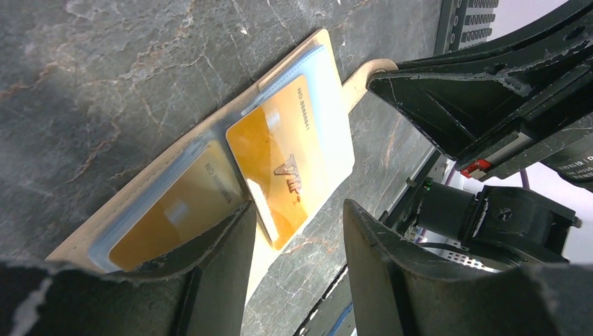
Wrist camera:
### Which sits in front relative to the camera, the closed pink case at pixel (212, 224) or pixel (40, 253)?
Not in this picture

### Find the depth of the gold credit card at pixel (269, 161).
15.3 centimeters

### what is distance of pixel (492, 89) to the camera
16.8 centimeters

